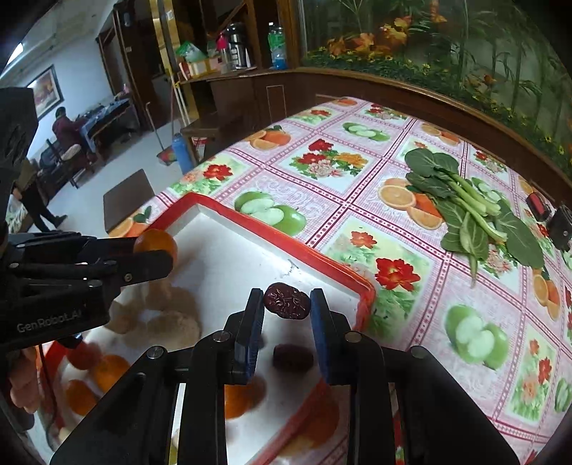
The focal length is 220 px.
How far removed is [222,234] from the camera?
0.679 ft

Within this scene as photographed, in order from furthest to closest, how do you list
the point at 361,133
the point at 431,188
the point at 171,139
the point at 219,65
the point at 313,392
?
the point at 171,139 → the point at 219,65 → the point at 361,133 → the point at 431,188 → the point at 313,392

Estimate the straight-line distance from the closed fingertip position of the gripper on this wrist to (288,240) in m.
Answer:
0.048

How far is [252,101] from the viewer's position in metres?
1.126

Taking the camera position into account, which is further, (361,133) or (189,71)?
(189,71)

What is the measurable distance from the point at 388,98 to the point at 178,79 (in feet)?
5.291

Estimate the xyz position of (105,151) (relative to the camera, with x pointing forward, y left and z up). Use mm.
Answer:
(2401, 2824, 1372)

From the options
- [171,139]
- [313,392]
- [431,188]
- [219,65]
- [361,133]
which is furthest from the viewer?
[171,139]

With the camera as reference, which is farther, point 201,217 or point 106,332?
point 201,217

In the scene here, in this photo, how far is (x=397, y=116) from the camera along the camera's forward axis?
0.359 m

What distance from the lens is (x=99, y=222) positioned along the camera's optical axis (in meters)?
1.482

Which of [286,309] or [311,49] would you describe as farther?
[311,49]

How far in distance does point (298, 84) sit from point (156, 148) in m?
1.980

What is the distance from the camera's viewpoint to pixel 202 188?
254 mm

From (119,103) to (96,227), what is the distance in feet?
7.020

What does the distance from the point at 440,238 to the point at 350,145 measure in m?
0.190

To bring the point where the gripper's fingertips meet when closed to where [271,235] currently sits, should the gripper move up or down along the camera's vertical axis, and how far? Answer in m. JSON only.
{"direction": "up", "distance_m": 0.039}

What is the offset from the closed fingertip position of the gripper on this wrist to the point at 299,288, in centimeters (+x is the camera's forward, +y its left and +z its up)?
(3.8, -1.1, -0.2)

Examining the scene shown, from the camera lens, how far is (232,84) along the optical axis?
3.556 ft

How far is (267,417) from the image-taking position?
108mm

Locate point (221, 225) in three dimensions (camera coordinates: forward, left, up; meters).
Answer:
(0.214, 0.063, 0.013)

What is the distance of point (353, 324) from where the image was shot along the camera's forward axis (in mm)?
145

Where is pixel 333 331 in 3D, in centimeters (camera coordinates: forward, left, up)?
(8.4, -2.0, -3.9)

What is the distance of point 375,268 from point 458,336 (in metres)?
0.097

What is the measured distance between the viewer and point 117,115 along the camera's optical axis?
83.14 inches

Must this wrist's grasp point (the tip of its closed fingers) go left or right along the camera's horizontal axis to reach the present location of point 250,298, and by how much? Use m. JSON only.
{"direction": "left", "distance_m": 0.019}

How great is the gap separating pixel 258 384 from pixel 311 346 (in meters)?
0.046
